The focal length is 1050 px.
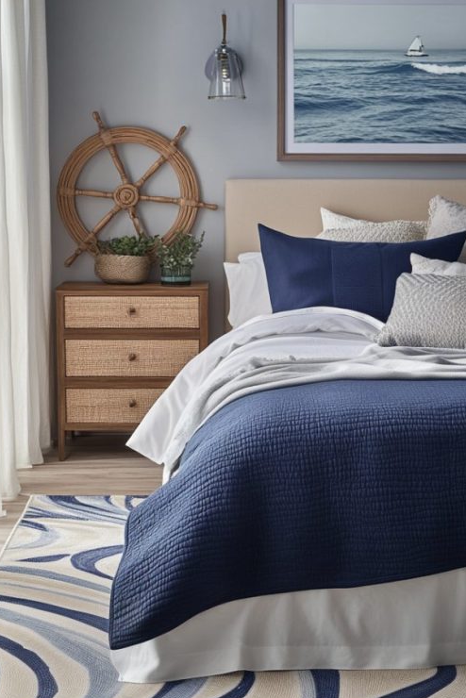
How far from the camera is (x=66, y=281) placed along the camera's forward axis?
4.86 m

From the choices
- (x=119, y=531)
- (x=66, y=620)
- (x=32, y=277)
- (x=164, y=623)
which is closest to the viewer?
(x=164, y=623)

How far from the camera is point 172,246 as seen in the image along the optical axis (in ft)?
15.3

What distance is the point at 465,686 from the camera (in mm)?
2366

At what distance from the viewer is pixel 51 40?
4741 mm

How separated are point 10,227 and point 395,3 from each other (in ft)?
6.50

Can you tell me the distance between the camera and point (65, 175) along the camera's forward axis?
4.78 m

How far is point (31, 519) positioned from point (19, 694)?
134 cm

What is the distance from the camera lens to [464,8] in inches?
185

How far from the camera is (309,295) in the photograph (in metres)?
4.10

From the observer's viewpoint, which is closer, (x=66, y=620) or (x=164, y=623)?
(x=164, y=623)

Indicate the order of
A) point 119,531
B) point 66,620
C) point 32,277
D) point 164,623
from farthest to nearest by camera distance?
1. point 32,277
2. point 119,531
3. point 66,620
4. point 164,623

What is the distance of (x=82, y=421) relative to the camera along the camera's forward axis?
447 cm

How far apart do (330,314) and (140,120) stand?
4.85ft

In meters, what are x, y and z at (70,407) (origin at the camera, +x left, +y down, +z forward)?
(0.69, 0.25, 4.46)

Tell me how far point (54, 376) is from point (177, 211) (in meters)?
0.95

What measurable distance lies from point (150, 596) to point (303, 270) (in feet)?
6.73

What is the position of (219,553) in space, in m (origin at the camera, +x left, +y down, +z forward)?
(0.03, 0.46, 2.35)

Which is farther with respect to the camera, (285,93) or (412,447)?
(285,93)

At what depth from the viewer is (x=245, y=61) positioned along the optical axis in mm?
4743

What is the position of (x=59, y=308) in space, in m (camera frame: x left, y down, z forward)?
(0.73, -0.17, 4.43)

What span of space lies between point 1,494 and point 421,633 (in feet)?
6.22

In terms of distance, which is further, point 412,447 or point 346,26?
point 346,26
